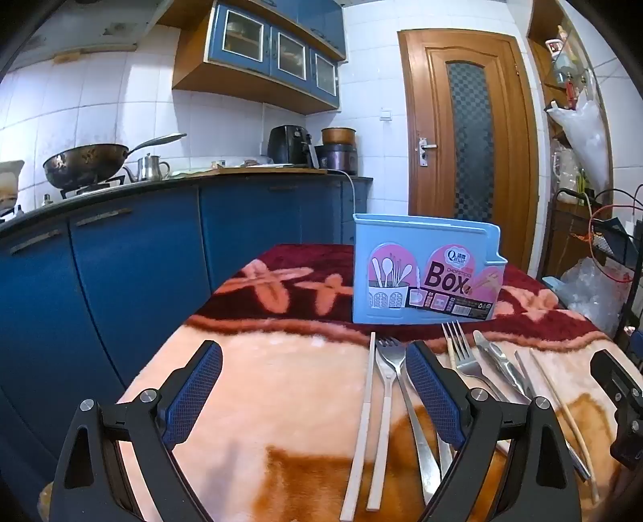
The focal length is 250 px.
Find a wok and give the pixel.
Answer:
(84, 165)

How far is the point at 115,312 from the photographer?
0.463 metres

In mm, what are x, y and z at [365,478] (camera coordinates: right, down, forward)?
(28, 117, 105)

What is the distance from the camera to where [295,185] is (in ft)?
3.180

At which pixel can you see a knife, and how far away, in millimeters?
(498,361), 177 millimeters

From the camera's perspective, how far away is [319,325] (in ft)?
0.870

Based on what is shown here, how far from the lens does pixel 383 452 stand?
11.8 cm

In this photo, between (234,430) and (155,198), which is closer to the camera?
(234,430)

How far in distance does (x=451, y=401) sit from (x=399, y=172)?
64.66 inches

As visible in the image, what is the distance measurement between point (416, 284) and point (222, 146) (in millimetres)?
1298

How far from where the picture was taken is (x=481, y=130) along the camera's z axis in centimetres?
104.0

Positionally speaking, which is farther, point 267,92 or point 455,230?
point 267,92

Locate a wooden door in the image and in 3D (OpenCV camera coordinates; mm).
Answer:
(470, 141), at (912, -789, 1097)

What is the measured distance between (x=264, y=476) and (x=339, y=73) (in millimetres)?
2056

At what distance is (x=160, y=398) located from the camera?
0.213 ft

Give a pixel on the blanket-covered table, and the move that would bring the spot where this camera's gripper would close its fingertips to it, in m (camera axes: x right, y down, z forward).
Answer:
[281,361], offset (-0.030, 0.042, 0.078)

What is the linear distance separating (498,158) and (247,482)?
1674 millimetres

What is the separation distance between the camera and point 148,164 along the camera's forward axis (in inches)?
30.62

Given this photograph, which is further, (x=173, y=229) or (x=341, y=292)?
(x=173, y=229)

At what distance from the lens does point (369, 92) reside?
1.344 meters

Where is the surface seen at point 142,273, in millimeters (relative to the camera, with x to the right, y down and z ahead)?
(-443, -3, 522)
